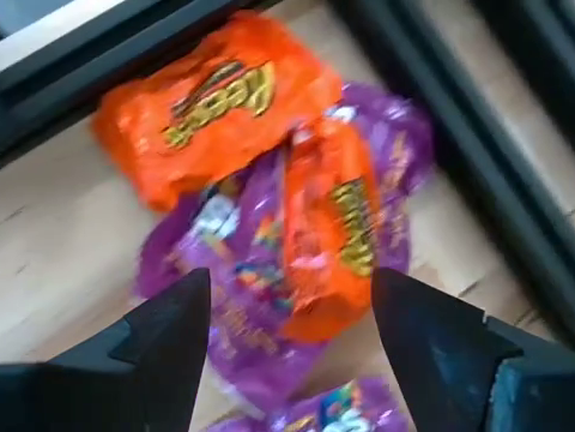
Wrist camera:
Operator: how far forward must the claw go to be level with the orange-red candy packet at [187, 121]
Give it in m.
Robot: 0.053 metres ahead.
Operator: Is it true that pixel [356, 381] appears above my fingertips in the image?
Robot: No.
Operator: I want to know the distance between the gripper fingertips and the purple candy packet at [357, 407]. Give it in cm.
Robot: It's 7.0 centimetres.
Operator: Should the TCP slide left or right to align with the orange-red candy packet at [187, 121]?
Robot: Left.
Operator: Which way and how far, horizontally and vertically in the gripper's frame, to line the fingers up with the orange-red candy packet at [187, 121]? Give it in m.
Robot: Go 0.039 metres left and 0.039 metres up.
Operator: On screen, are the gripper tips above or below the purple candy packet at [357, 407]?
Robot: In the shot, the gripper tips are above the purple candy packet at [357, 407].
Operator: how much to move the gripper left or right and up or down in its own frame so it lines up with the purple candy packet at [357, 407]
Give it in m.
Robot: It's 0.025 metres right and 0.063 metres down.
